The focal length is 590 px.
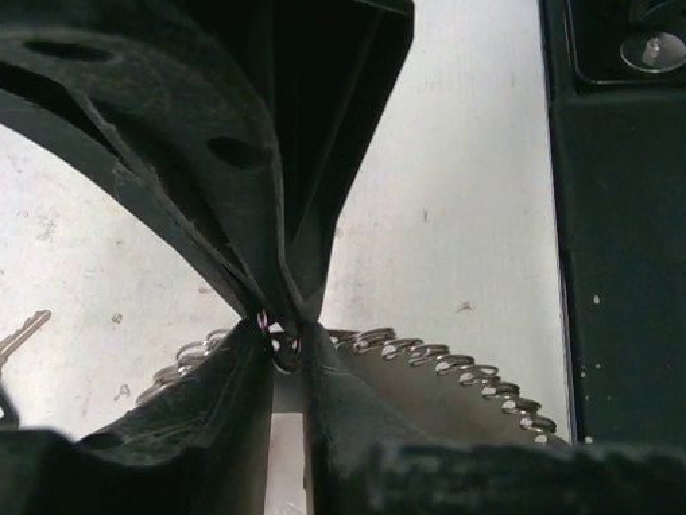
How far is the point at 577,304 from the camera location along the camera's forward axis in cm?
24.1

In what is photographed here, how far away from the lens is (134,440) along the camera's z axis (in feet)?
0.232

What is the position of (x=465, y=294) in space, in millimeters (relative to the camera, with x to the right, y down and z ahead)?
(51, 16, 250)

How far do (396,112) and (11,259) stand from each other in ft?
0.711

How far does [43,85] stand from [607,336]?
21.9 centimetres

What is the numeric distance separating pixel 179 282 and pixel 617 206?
0.200 meters

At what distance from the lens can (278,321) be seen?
135mm

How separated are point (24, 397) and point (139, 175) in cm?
20.5

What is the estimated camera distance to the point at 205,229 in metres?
0.105

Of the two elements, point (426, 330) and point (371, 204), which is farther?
point (371, 204)

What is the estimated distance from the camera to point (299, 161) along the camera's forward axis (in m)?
0.108

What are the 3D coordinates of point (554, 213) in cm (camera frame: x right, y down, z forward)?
(9.4, -2.0, 26.7)

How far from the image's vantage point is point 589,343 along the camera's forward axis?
0.232 metres

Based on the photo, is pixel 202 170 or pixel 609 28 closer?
pixel 202 170

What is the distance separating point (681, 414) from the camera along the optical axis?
0.213 metres

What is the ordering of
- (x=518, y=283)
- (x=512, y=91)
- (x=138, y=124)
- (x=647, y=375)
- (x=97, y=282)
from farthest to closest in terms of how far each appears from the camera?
(x=512, y=91), (x=97, y=282), (x=518, y=283), (x=647, y=375), (x=138, y=124)

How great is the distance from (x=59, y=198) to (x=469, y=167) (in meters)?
0.218

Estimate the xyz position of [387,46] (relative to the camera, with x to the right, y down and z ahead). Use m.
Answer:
(0.009, -0.041, 0.115)

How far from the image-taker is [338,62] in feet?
0.341

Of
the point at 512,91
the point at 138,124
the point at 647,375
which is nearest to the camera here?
the point at 138,124

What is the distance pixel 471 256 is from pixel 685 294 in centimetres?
8.3

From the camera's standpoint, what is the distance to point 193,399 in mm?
89

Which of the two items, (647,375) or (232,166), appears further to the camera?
(647,375)
